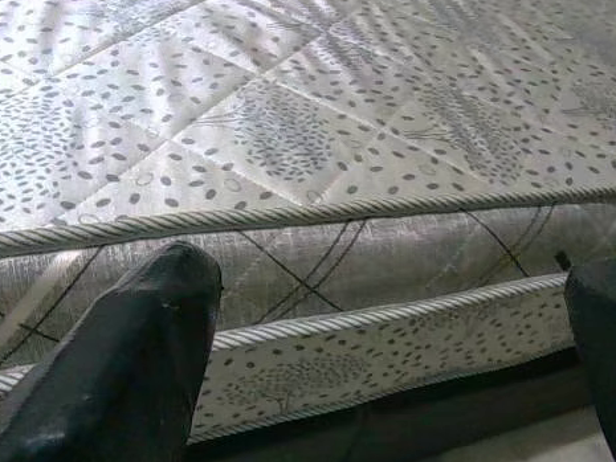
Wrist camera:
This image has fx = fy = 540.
<question>Assess if pixel 300,395 is at a larger distance from the camera than pixel 308,172.</question>
<answer>Yes.</answer>
<question>I need to know which of pixel 302,208 and pixel 402,4 is farther from the camera.</question>
<answer>Pixel 402,4.</answer>
<question>distance from camera to pixel 237,352 (mm)? No need to be exact.</question>
<answer>337mm.</answer>
<question>Quick one: depth of pixel 175,146 (mm)? No need to be exact.</question>
<answer>348mm.</answer>
<question>From where this photo was taken, how far away is pixel 383,183 (mm)? No need to be exact.</question>
<answer>353mm.</answer>
